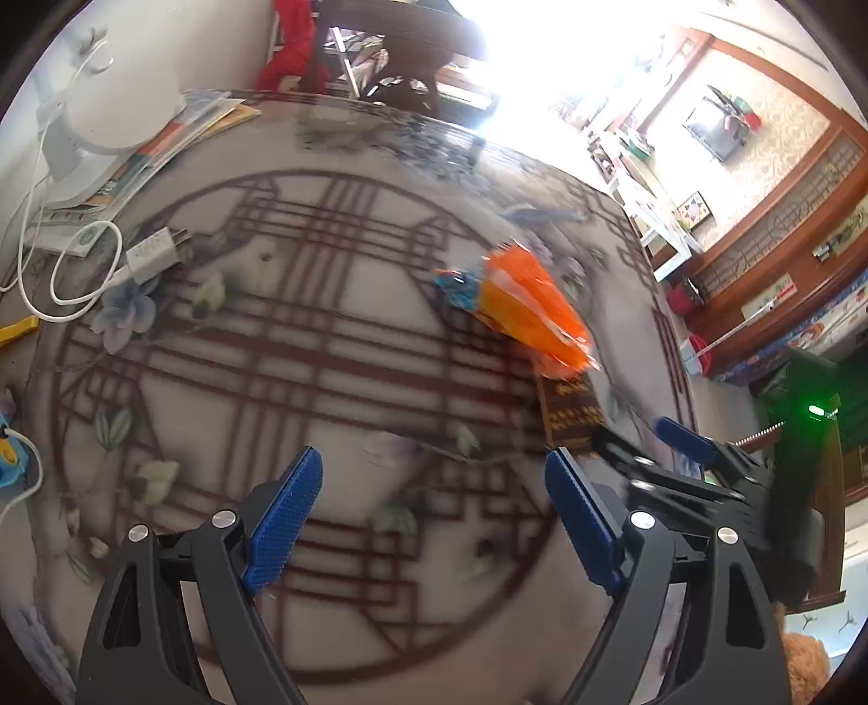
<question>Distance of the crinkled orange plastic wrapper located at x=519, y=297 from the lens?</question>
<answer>Roughly 215 mm from the viewpoint.</answer>
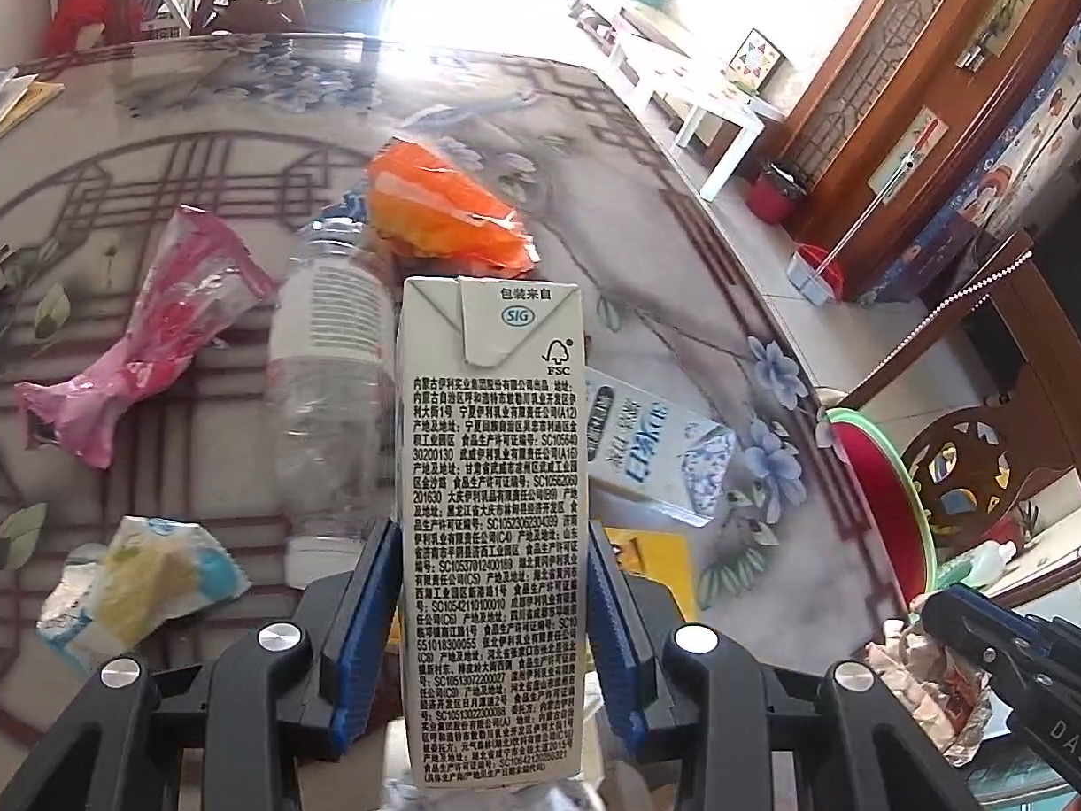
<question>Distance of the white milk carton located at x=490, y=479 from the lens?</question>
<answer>Roughly 104 mm from the viewpoint.</answer>
